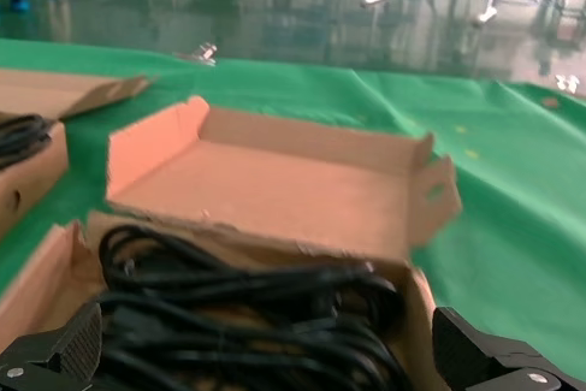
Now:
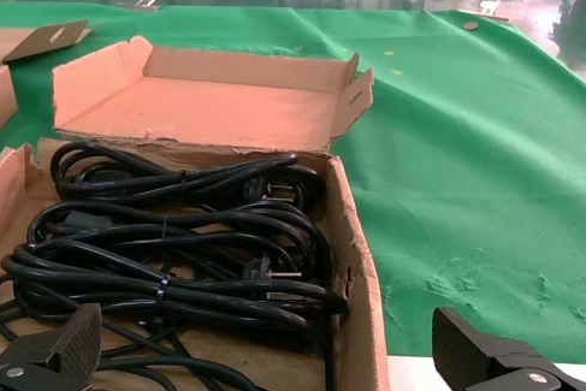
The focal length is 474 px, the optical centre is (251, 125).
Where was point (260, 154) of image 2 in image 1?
[331, 258]
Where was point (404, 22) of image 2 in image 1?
[476, 94]
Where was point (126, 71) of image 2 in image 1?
[183, 135]
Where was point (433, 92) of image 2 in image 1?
[515, 181]
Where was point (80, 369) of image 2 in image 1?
on the gripper
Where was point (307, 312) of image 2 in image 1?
out of view
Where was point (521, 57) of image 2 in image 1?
out of view
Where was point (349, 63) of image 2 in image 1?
[422, 143]
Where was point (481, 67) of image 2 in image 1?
[567, 155]
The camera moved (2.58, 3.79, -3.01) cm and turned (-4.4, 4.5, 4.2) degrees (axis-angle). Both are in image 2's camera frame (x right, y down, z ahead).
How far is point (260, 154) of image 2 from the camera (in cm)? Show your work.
Same point in image 1: (331, 258)
Lens distortion: small
Without the rotation = (331, 258) rotated by (4.4, -4.5, -4.2) degrees = (300, 214)
Disparity in y = 214 - 154 = 60 px
Pixels from centre = 214 - 125 = 89 px
Depth = (focal length · move down - pixels from centre · move ahead) / disparity = (474 · 3.79 - 89 · (-3.01)) / 60 = (1796.46 - (-267.89)) / 60 = 2064.35 / 60 = 34.4 cm
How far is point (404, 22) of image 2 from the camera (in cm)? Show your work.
Same point in image 1: (476, 94)
Lens distortion: small
Without the rotation = (476, 94) rotated by (4.4, -4.5, -4.2) degrees = (430, 44)
Disparity in x = 430 - 404 = 26 px
Pixels from centre = 430 - 251 = 179 px
Depth = (focal length · move right - pixels from centre · move ahead) / disparity = (474 · 2.58 - 179 · (-3.01)) / 26 = (1222.92 - (-538.79)) / 26 = 1761.71 / 26 = 67.8 cm
